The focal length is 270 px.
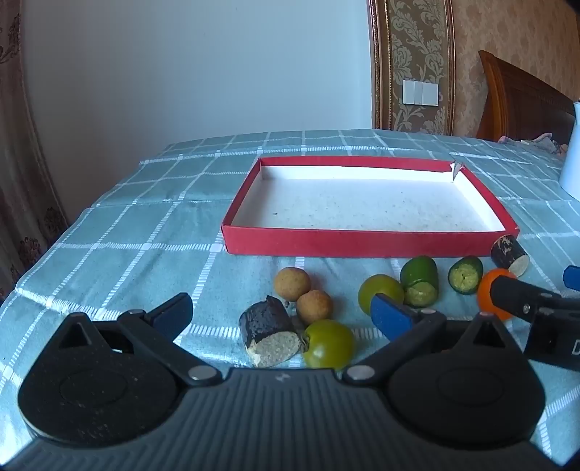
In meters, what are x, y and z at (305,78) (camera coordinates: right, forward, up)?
(0.080, 0.803, 0.504)

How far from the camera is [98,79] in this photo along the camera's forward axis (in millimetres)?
651

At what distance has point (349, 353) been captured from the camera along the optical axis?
0.15m

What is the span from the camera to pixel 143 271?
25.2 cm

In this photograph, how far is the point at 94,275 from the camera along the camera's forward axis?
24.7 centimetres

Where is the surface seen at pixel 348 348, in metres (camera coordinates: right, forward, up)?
(0.040, 0.149, -0.072)

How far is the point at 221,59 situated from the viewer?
72.4 centimetres

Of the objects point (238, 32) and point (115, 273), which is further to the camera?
point (238, 32)

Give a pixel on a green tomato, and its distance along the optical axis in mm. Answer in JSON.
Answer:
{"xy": [327, 345], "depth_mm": 147}

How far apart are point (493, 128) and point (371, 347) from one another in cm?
125.4

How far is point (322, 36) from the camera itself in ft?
2.38

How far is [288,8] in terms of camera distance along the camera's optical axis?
2.163ft

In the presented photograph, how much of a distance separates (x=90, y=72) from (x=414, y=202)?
1.01 metres

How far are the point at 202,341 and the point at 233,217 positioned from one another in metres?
0.14

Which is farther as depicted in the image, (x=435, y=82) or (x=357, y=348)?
(x=435, y=82)

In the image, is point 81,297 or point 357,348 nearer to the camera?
point 357,348

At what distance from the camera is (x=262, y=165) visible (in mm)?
400

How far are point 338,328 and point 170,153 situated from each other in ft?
2.00
